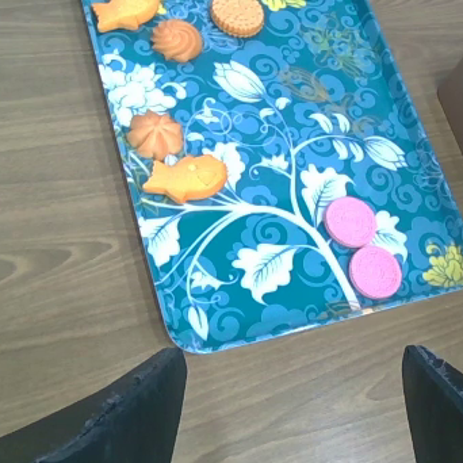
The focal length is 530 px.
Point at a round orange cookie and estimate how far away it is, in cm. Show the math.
Position in the image: (237, 11)
Edge pixels: (211, 13), (263, 13)
Span in pixels = 263 - 211 = 52 px
Actual span ~ 4.5 cm
Depth = focal length * actual span / span in pixels = 530 * 4.5 / 52 = 45.9 cm
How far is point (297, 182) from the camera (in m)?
0.429
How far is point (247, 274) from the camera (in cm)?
39.0
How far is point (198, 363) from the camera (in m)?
0.363
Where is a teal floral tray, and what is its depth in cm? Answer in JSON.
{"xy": [303, 108], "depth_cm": 45.7}
